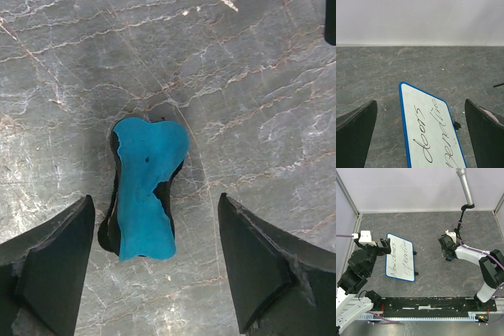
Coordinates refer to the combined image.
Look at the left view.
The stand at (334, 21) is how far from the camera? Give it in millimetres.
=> 156 millimetres
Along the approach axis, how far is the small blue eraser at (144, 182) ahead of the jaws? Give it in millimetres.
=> 5 millimetres
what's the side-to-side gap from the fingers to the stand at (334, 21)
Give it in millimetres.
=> right by 92 millimetres
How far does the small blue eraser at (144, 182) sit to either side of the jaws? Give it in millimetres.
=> left by 6 millimetres
